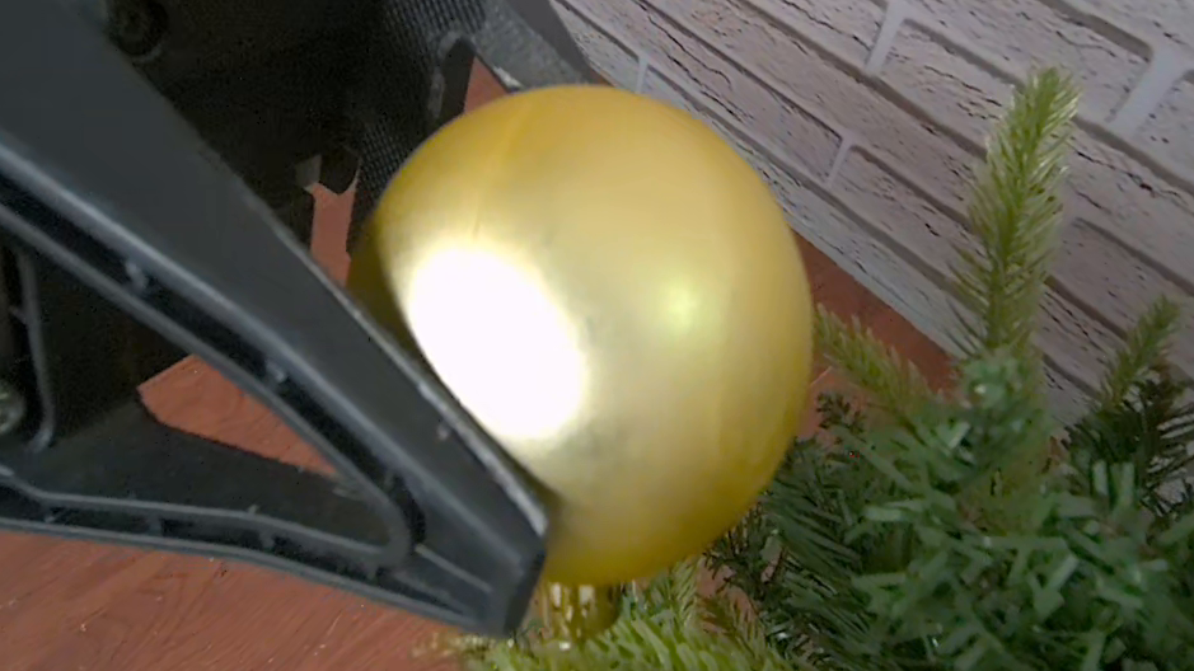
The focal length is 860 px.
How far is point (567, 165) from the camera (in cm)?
9.4
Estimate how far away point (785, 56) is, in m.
0.571
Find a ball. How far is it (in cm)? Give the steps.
Location: (574, 256)
Edges: (475, 110), (743, 512)
Size in pixels = √((743 − 475)² + (512 − 110)²) = 483 px
True size ≈ 5.4 cm
Distance = focal length × true size ÷ size in pixels = 860 × 5.4 ÷ 483 = 9.6 cm
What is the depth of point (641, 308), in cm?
9.0
